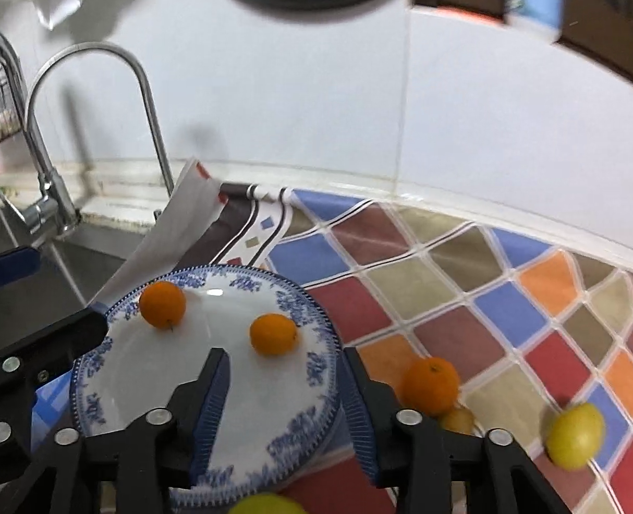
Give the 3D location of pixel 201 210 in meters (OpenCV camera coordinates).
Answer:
(-0.131, -0.055, 0.351)

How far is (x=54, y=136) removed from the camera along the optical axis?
0.43 m

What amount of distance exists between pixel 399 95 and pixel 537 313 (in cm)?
25.8

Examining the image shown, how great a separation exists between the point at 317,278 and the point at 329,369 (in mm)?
108

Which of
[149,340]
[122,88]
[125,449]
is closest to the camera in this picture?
[125,449]

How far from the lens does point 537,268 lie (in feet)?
0.97

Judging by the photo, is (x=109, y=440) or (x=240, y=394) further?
(x=240, y=394)

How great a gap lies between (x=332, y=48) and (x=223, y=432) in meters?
0.34

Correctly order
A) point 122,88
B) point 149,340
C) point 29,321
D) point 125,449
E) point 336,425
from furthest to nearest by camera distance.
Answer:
1. point 122,88
2. point 29,321
3. point 149,340
4. point 336,425
5. point 125,449

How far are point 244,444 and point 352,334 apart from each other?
123mm

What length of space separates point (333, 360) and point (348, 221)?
16.8 cm

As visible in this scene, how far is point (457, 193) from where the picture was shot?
32.3 cm

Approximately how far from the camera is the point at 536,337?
249 millimetres

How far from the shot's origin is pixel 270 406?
0.20 m

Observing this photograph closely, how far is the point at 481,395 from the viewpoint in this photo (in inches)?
8.29

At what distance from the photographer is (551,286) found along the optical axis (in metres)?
0.29

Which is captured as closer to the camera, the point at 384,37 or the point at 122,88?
the point at 384,37

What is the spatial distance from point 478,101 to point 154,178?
0.43 meters

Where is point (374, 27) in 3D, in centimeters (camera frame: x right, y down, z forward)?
(6.0, -21.2, 24.0)

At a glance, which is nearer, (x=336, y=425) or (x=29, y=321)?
(x=336, y=425)

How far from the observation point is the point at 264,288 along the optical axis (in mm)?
284

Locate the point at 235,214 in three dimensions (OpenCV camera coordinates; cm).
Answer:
(-9.8, -5.2, 38.2)

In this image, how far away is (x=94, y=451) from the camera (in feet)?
0.18
